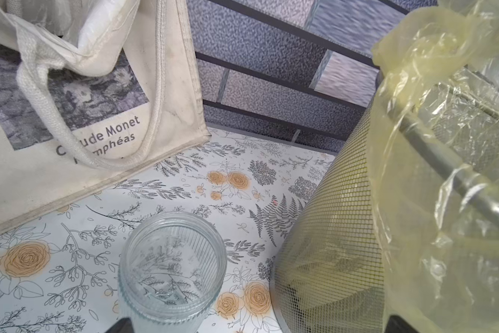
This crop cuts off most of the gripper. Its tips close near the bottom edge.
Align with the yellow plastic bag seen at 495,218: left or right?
right
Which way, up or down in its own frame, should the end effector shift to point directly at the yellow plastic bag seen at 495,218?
up
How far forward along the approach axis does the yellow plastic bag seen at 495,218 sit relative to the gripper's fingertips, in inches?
about 1.4 inches
